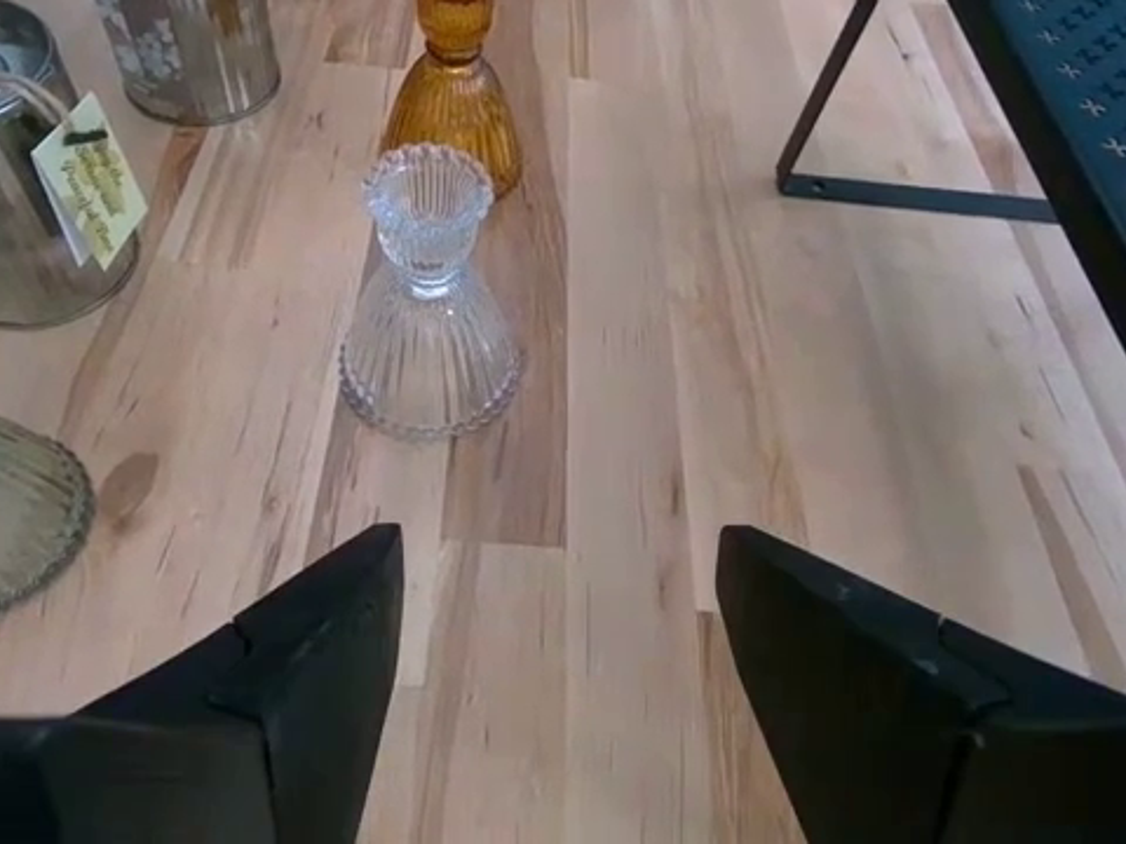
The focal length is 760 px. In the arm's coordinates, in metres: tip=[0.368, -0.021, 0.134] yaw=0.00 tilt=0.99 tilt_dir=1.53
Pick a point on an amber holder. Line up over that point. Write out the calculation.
Amber holder: pixel (451, 87)
Going straight down, the gripper lands at: (503, 773)
Offset right in the picture: about -0.026 m
Offset up in the picture: about 0.266 m
Picture right, in the arm's axes = (cos(yaw), sin(yaw)) = (cos(0.00), sin(0.00)) = (1.000, 0.000)
Picture up, in the arm's axes = (-sin(yaw), cos(yaw)) = (0.000, 1.000)
Move = offset right * picture right + offset up * picture up = -0.026 * (1.000, 0.000) + 0.266 * (0.000, 1.000) = (-0.026, 0.266) m
Target = tip + move = (0.368, -0.021) + (-0.026, 0.266) = (0.342, 0.245) m
Distance to move = sqrt((-0.026)^2 + 0.266^2) = 0.267 m
Lined up already (within 0.02 m)? 0.267 >= 0.02, so no
